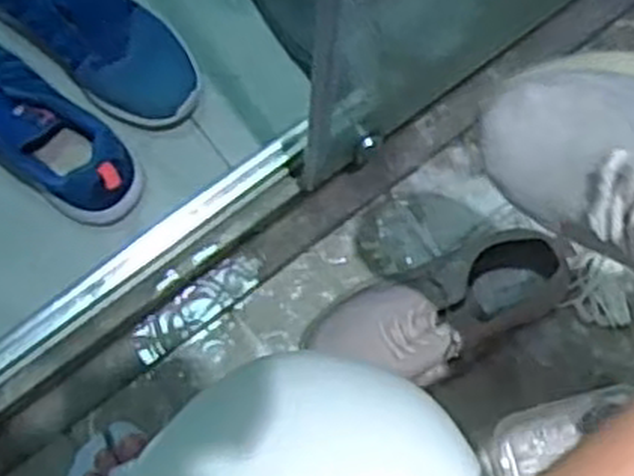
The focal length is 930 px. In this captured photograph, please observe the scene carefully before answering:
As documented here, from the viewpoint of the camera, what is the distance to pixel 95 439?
2.689 feet

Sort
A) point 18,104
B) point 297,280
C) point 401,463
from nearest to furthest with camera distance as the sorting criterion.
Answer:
point 401,463, point 18,104, point 297,280

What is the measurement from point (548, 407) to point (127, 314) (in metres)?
0.392

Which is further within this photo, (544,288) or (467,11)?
(467,11)

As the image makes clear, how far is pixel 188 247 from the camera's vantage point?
862mm

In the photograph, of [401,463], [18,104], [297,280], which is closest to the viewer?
[401,463]

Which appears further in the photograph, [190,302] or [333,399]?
[190,302]

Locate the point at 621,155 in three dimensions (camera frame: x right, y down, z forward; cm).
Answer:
(13.5, -3.6, 41.8)

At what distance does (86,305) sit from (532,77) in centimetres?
48.1

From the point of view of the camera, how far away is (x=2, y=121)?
0.809m

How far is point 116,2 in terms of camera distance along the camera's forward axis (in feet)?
2.824

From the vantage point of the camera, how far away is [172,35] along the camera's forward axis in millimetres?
897

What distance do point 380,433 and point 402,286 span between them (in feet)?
1.548

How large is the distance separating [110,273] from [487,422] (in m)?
0.364

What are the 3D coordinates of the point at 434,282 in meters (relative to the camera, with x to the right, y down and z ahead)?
(0.099, 0.038, 0.787)

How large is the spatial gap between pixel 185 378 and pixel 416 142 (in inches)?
12.77

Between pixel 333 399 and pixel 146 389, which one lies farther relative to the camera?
pixel 146 389

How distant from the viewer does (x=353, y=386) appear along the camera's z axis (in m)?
0.359

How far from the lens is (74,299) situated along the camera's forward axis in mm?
799

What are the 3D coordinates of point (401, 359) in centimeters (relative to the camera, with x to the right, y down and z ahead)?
(7.2, 10.4, 80.0)

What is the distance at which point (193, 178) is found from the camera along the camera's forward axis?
2.909 feet

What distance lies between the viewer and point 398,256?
0.890 metres

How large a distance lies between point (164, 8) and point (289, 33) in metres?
0.127
